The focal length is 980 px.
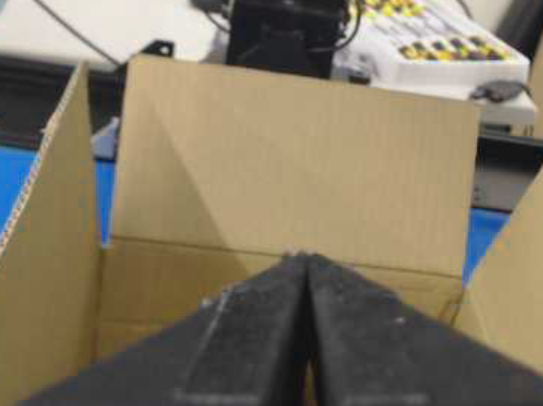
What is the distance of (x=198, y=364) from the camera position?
107 millimetres

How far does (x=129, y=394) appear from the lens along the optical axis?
99 mm

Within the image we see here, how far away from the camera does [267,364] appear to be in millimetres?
110

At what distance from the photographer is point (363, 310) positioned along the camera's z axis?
0.413 feet

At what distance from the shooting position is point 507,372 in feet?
0.338

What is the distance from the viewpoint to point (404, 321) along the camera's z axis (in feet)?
0.397

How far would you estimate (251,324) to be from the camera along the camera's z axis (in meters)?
0.122

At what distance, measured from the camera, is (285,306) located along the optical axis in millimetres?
133

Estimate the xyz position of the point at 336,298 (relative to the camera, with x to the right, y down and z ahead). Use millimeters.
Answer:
(9, 13, 132)

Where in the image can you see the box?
(290, 173)
